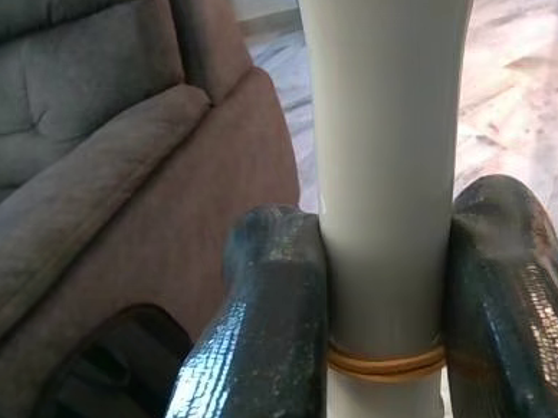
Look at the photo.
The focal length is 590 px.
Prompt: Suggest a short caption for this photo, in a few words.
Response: Gripper holding a pale cylinder

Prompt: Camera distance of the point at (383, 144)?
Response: 7.5 cm

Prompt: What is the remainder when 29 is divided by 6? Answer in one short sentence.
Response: The remainder is 5, because 6 times 4 is 24.

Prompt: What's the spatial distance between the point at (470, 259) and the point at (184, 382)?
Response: 4.2 cm

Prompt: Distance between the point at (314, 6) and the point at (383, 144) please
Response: 1.9 cm

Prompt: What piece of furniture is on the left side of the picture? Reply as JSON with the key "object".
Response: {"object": "upholstered sofa or armchair"}

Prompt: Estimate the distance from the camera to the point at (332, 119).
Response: 7.7 cm

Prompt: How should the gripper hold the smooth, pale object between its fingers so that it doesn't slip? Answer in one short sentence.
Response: Keep a firm, even squeeze from both sides without crushing it.

